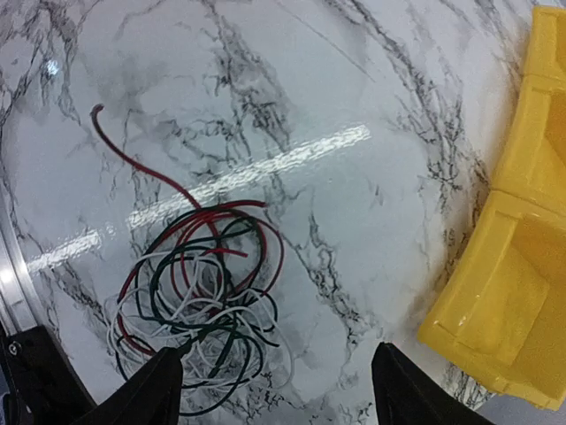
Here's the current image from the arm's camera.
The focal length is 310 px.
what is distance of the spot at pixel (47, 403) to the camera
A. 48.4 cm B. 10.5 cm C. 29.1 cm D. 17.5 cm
D

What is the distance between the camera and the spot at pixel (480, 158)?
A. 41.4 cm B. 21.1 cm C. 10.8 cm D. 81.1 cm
B

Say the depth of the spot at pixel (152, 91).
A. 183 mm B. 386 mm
A

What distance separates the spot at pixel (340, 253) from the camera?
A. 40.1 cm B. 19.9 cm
B

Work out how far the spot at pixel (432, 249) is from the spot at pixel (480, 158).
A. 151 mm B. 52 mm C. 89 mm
C

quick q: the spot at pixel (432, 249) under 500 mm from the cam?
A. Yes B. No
A

